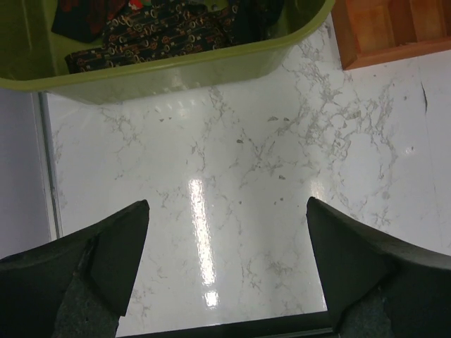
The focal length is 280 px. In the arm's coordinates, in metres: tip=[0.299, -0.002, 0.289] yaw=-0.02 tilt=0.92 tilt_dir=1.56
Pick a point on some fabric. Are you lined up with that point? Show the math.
Fabric: pixel (80, 20)
Spot straight below the gripper: (230, 189)
Error right in the picture ≈ -0.214 m
Error up in the picture ≈ 0.244 m
Picture right, in the arm's axes = (cos(yaw), sin(yaw)) = (cos(-0.02), sin(-0.02)) = (1.000, -0.020)
Picture up, in the arm's axes = (-sin(yaw), cos(yaw)) = (0.020, 1.000)
Move = error right × picture right + error up × picture up = -0.214 × (1.000, -0.020) + 0.244 × (0.020, 1.000) = (-0.209, 0.248) m
Goal = tip + move = (0.299, -0.002) + (-0.209, 0.248) = (0.090, 0.246) m
Distance to move = √((-0.209)² + 0.248²) = 0.324 m
Lined up (within 0.02 m)? 0.324 ≥ 0.02, so no
